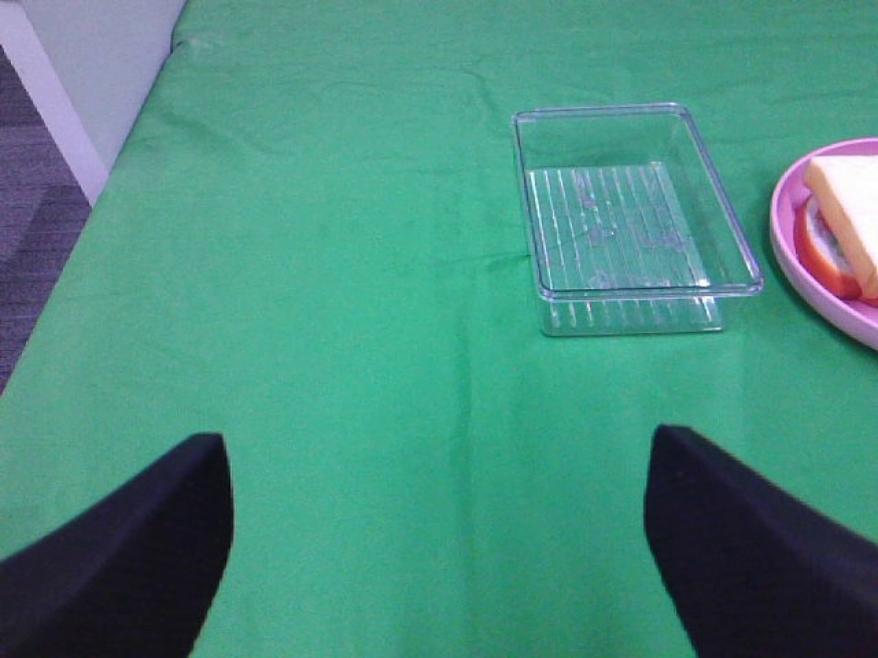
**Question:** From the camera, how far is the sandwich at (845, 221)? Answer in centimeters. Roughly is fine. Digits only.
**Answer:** 44

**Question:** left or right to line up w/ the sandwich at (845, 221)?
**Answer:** right

